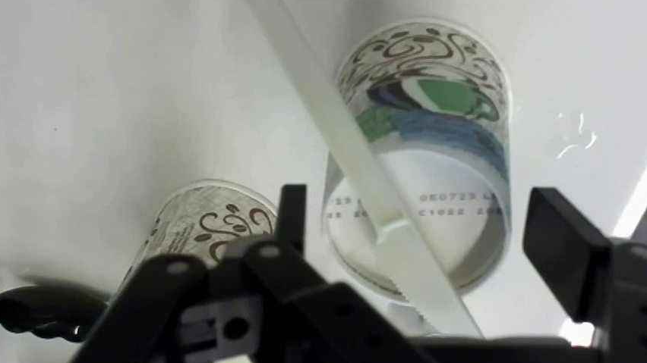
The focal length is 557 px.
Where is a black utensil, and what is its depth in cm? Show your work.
Position in the image: (46, 311)
Edges: (43, 337), (50, 285)
Size in pixels = sqrt((50 - 43)**2 + (337 - 285)**2) = 52 px
Real size ~ 3.6 cm
Distance = focal length * real size / size in pixels = 557 * 3.6 / 52 = 38.6 cm
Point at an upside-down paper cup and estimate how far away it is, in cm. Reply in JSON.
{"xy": [451, 97], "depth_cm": 19.6}
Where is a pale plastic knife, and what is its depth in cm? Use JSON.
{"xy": [349, 138], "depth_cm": 16.4}
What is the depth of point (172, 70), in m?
0.295
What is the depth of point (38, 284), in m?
0.391
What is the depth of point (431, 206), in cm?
17.5
